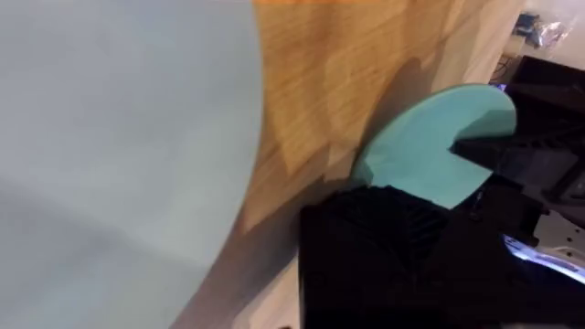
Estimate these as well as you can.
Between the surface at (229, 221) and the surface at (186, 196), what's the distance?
0.017 m.
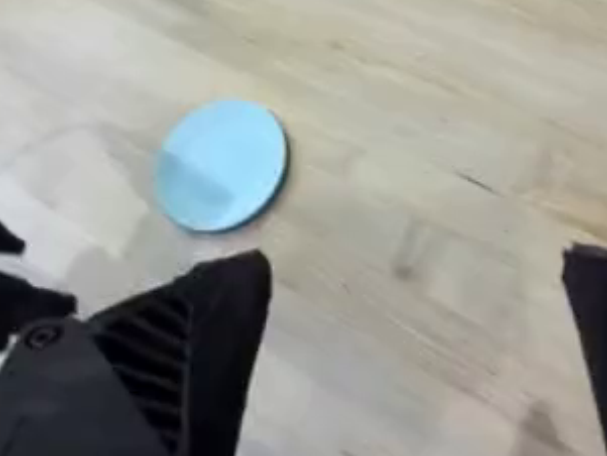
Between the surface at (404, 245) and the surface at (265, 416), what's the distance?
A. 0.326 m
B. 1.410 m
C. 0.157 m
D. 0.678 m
C
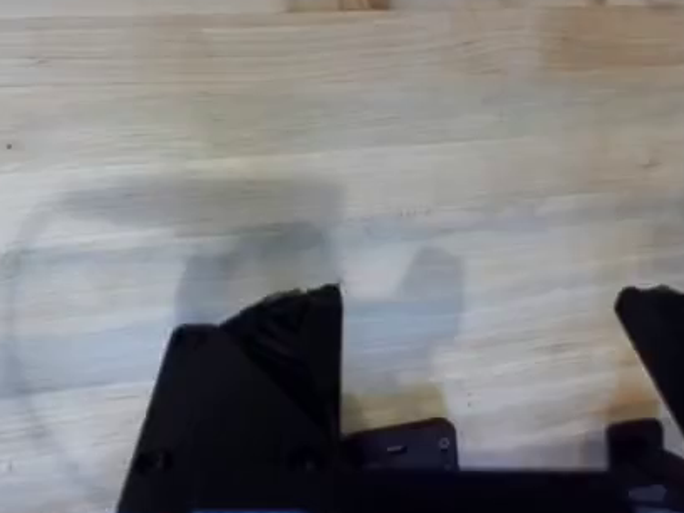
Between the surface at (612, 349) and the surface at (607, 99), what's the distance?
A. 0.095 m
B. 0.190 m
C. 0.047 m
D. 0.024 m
B
